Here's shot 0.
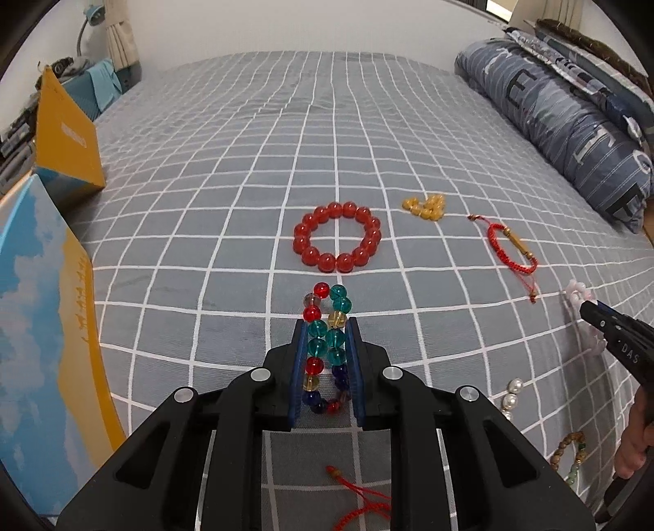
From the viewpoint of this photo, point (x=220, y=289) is 168 mm away.
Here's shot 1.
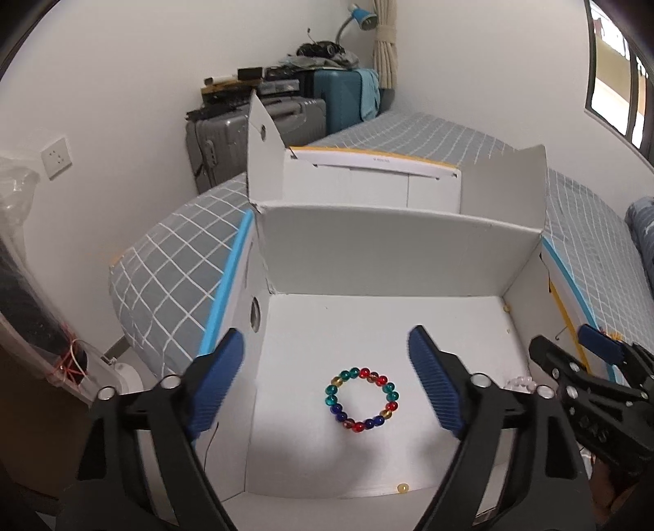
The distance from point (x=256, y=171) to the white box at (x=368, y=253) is 136 mm.
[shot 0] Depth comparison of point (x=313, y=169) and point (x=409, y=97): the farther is point (x=409, y=97).
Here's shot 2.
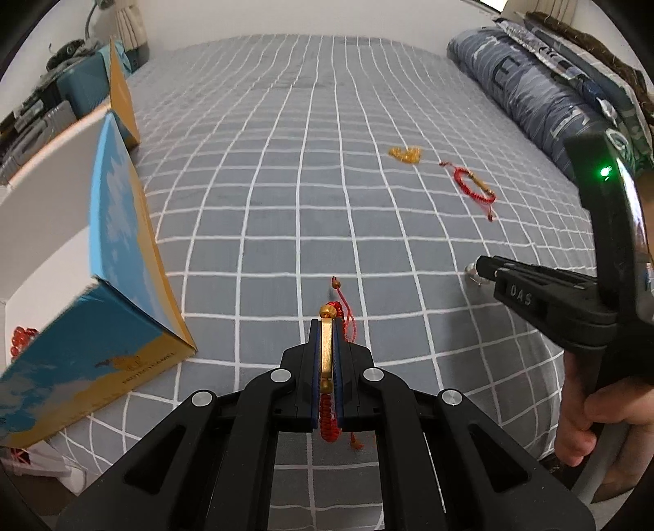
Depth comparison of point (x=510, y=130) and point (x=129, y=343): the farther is point (x=510, y=130).
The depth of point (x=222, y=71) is 543 mm.
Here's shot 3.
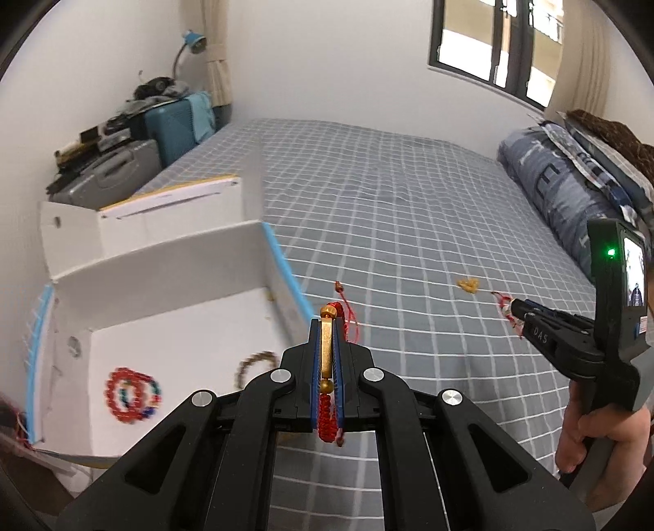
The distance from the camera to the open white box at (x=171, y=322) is 309 mm.
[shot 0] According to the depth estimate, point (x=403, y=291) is 176 mm from the camera.
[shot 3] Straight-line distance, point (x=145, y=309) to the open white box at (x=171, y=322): 47 mm.
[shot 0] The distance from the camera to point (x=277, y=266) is 185 mm.
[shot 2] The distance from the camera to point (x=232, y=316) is 180 mm.
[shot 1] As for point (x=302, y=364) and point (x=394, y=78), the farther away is point (x=394, y=78).
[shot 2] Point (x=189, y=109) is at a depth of 391 mm.
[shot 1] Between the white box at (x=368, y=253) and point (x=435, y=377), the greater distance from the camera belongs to the white box at (x=368, y=253).
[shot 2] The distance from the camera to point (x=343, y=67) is 579 mm.
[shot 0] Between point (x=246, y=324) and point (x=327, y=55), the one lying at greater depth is point (x=327, y=55).
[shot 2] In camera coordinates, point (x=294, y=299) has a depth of 190 mm.
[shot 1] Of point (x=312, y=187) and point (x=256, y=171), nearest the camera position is point (x=256, y=171).
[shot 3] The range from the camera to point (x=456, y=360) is 299 mm.
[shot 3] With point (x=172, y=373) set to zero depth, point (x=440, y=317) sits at 100 mm.
